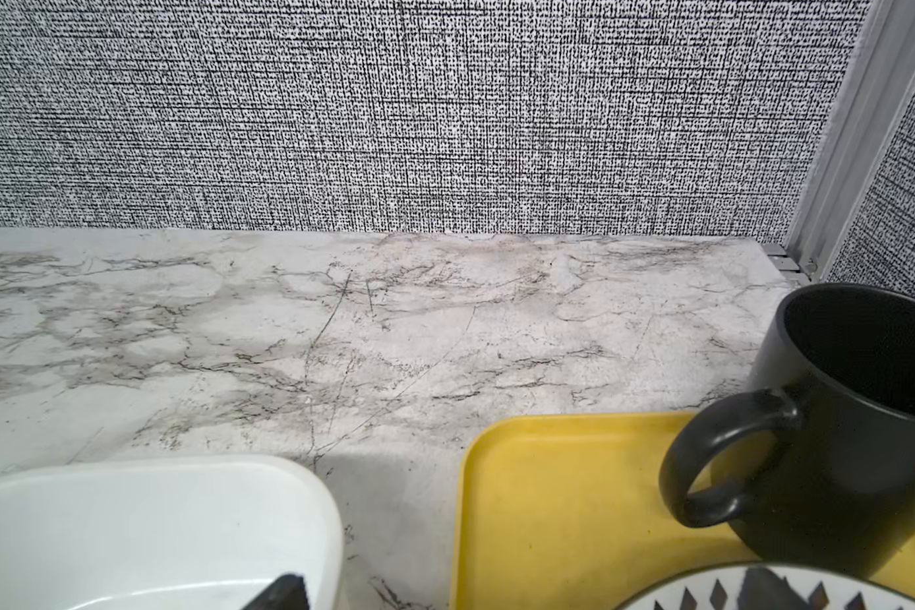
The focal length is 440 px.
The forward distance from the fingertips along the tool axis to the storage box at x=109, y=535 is 7.0 centimeters.
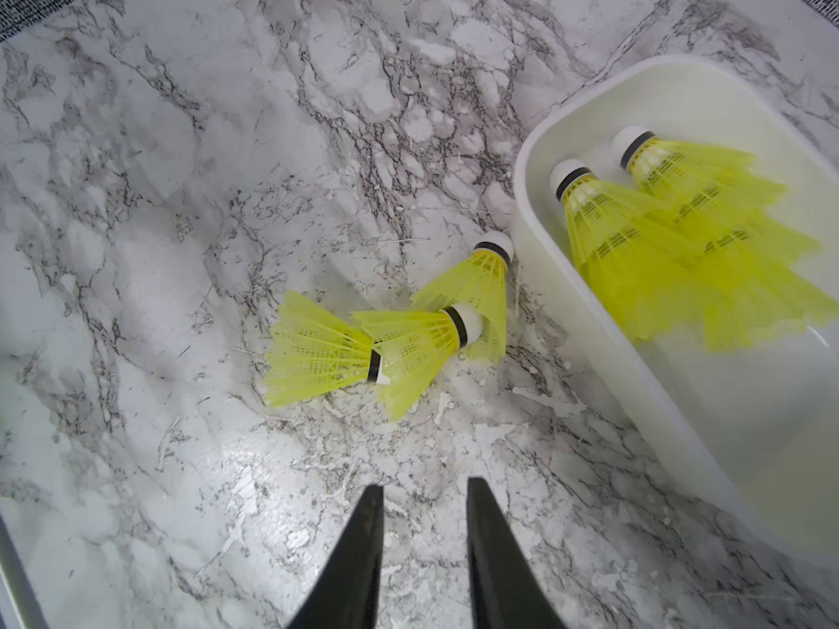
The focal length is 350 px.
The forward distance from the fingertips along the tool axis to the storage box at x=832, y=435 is 10.6 centimeters.
